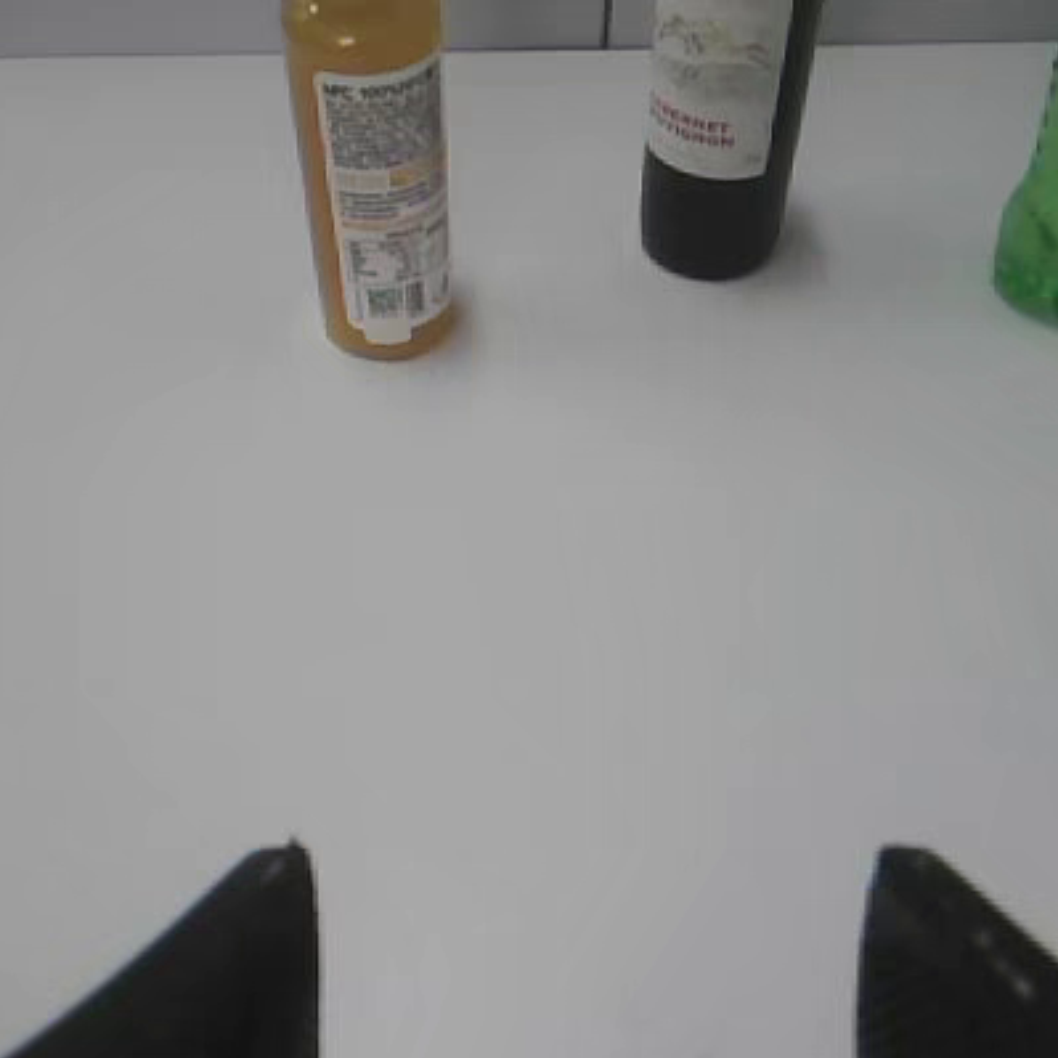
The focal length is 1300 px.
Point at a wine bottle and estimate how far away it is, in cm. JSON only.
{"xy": [730, 59], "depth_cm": 46.3}
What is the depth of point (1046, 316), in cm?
52.9
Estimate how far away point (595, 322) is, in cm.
52.8
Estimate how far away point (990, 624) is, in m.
0.433
